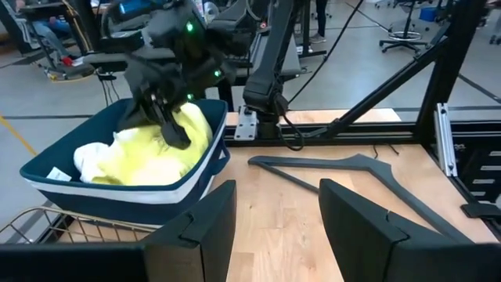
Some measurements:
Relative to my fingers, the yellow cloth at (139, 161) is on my left.
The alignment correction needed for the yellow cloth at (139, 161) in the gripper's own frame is 189 mm to the left and 106 mm down.
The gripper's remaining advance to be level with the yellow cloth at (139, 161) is 267 mm.
